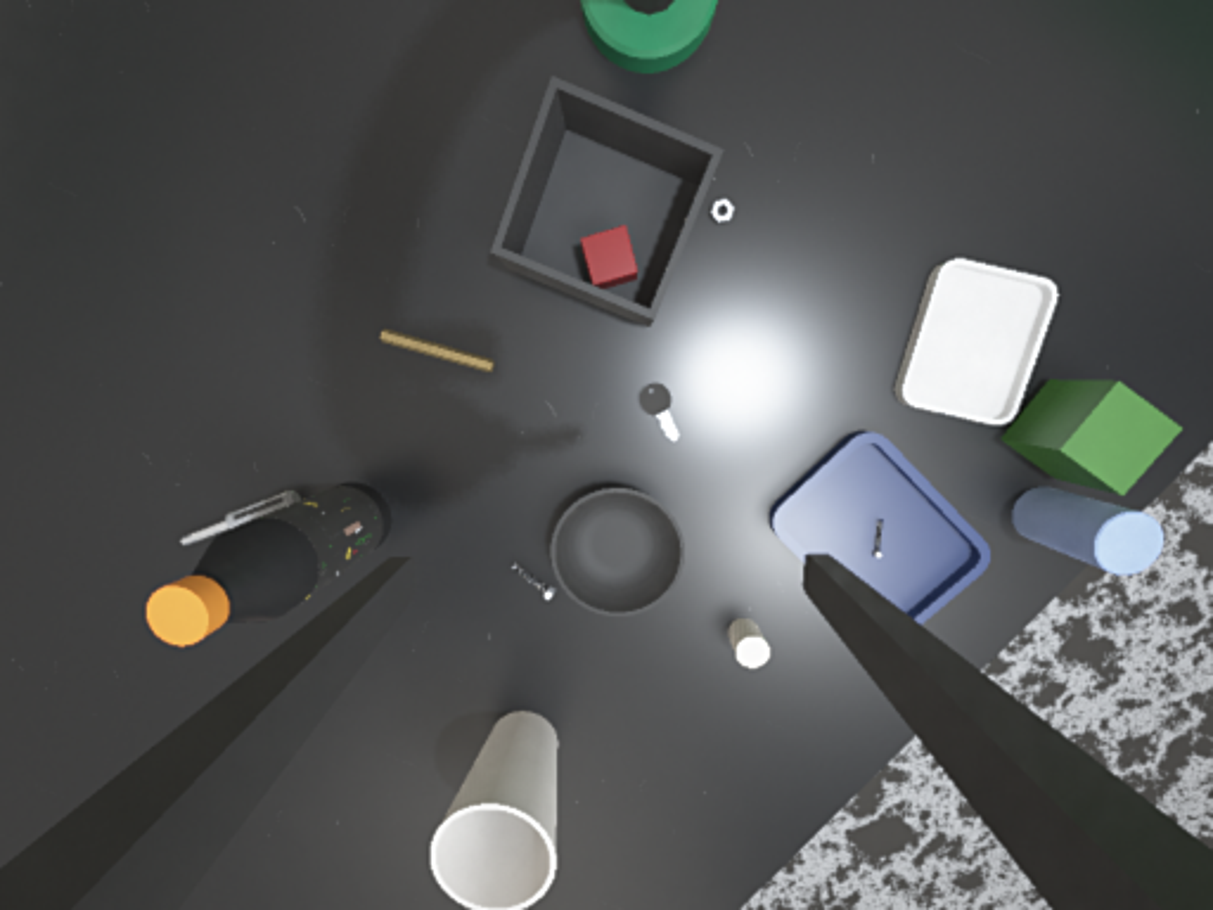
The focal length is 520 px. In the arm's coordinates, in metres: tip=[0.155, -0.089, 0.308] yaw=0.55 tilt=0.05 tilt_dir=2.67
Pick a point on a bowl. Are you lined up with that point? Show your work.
Bowl: at (617, 553)
Spot straight below the gripper: (618, 432)
Gap right in the picture ≈ -0.001 m
Gap up in the picture ≈ -0.094 m
Picture right, in the arm's axes = (cos(yaw), sin(yaw)) = (cos(0.55), sin(0.55)) = (0.853, 0.523)
Picture up, in the arm's axes = (-sin(yaw), cos(yaw)) = (-0.523, 0.853)
Move = gap right * picture right + gap up * picture up = -0.001 * (0.853, 0.523) + (-0.094) * (-0.523, 0.853) = (0.048, -0.081) m
Target = tip + move = (0.155, -0.089) + (0.048, -0.081) = (0.203, -0.170) m
Distance to move = sqrt(0.048^2 + (-0.081)^2) = 0.094 m
Lined up (within 0.02 m)? 0.094 >= 0.02, so no
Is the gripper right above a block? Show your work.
Block: at (610, 257)
Spot straight below the gripper: (618, 432)
Gap right in the picture ≈ -0.005 m
Gap up in the picture ≈ 0.120 m
Picture right, in the arm's axes = (cos(yaw), sin(yaw)) = (cos(0.55), sin(0.55)) = (0.853, 0.523)
Picture up, in the arm's axes = (-sin(yaw), cos(yaw)) = (-0.523, 0.853)
Move = gap right * picture right + gap up * picture up = -0.005 * (0.853, 0.523) + 0.120 * (-0.523, 0.853) = (-0.067, 0.100) m
Target = tip + move = (0.155, -0.089) + (-0.067, 0.100) = (0.088, 0.011) m
Distance to move = sqrt((-0.067)^2 + 0.100^2) = 0.120 m
Lined up (within 0.02 m)? 0.120 >= 0.02, so no
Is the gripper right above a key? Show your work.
Key: at (659, 406)
Spot straight below the gripper: (618, 432)
Gap right in the picture ≈ 0.031 m
Gap up in the picture ≈ 0.020 m
Picture right, in the arm's axes = (cos(yaw), sin(yaw)) = (cos(0.55), sin(0.55)) = (0.853, 0.523)
Picture up, in the arm's axes = (-sin(yaw), cos(yaw)) = (-0.523, 0.853)
Move = gap right * picture right + gap up * picture up = 0.031 * (0.853, 0.523) + 0.020 * (-0.523, 0.853) = (0.016, 0.033) m
Target = tip + move = (0.155, -0.089) + (0.016, 0.033) = (0.171, -0.056) m
Distance to move = sqrt(0.016^2 + 0.033^2) = 0.037 m
Lined up (within 0.02 m)? 0.037 >= 0.02, so no
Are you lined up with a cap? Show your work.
Cap: at (747, 643)
Spot straight below the gripper: (618, 432)
Gap right in the picture ≈ 0.095 m
Gap up in the picture ≈ -0.155 m
Picture right, in the arm's axes = (cos(yaw), sin(yaw)) = (cos(0.55), sin(0.55)) = (0.853, 0.523)
Picture up, in the arm's axes = (-sin(yaw), cos(yaw)) = (-0.523, 0.853)
Move = gap right * picture right + gap up * picture up = 0.095 * (0.853, 0.523) + (-0.155) * (-0.523, 0.853) = (0.162, -0.083) m
Target = tip + move = (0.155, -0.089) + (0.162, -0.083) = (0.317, -0.172) m
Distance to move = sqrt(0.162^2 + (-0.083)^2) = 0.182 m
Lined up (within 0.02 m)? 0.182 >= 0.02, so no
